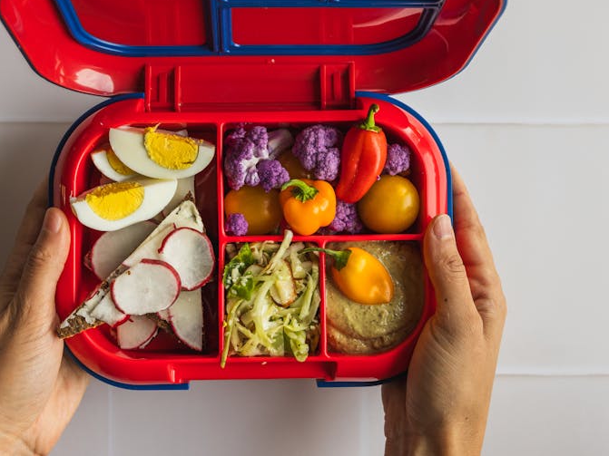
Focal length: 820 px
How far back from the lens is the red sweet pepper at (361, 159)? Roughly 0.439 m
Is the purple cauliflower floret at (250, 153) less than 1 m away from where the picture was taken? Yep
